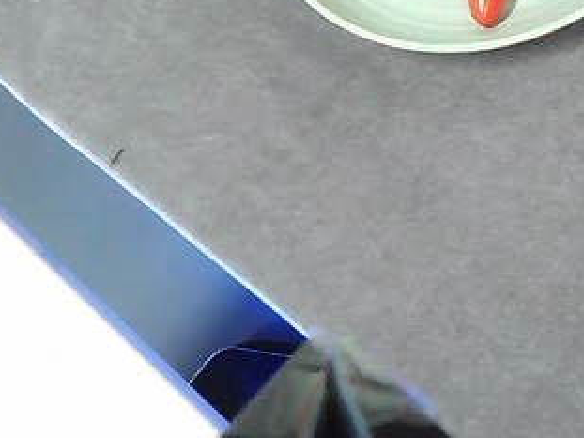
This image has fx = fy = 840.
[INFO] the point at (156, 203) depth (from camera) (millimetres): 398
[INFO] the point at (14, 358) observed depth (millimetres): 408
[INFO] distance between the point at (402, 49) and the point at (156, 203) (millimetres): 134
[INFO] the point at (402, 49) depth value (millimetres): 380
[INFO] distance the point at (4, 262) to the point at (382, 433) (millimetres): 359
